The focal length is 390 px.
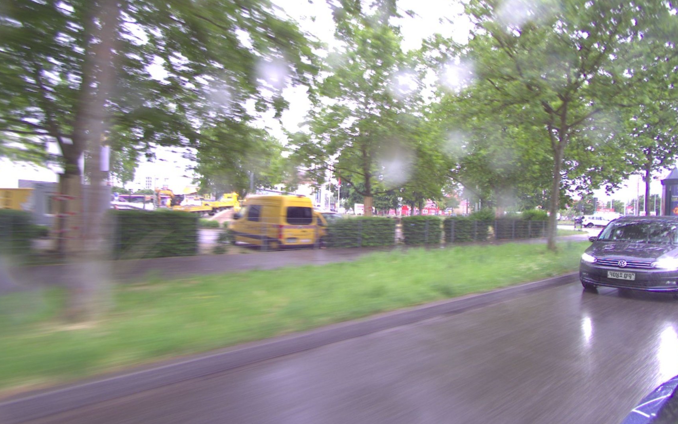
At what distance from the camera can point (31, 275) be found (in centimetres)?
681

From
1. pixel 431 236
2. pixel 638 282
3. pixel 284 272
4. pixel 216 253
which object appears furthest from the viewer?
pixel 431 236

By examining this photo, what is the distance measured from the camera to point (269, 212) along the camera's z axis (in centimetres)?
1739

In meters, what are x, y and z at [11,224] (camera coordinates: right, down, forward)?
(-8.51, 0.32, 10.01)

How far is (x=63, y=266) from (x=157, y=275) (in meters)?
3.08

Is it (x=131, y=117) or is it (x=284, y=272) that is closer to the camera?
(x=284, y=272)

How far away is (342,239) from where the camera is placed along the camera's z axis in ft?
57.5

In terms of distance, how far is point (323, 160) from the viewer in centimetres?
2494

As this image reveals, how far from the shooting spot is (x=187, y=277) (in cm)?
893

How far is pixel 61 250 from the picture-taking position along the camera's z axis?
42.8ft

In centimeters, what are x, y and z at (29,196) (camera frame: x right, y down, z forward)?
(-1774, -83, 2210)

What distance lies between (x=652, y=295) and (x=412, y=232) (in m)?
13.2

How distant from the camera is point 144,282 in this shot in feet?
26.3

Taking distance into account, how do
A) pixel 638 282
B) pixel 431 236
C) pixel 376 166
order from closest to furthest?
pixel 638 282 < pixel 431 236 < pixel 376 166

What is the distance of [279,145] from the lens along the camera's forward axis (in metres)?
17.9

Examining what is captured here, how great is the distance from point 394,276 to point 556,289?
3.55 meters

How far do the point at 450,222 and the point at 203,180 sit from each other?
14137mm

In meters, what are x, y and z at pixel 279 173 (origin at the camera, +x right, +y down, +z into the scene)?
(-3.39, -2.10, 22.39)

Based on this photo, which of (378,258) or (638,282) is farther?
(378,258)

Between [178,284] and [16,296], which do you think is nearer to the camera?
[16,296]

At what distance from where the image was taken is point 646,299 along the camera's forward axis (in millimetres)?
7585

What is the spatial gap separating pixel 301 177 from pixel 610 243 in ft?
53.9

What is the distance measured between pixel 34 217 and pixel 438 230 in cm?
2245
